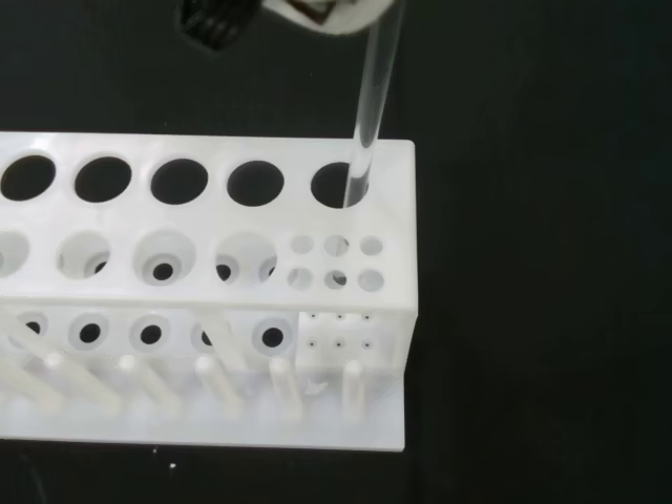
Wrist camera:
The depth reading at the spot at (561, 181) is 34 centimeters.
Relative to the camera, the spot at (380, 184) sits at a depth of 24 centimeters.
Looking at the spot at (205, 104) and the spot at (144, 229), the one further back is the spot at (205, 104).
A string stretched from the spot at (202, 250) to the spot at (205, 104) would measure 16 centimeters.
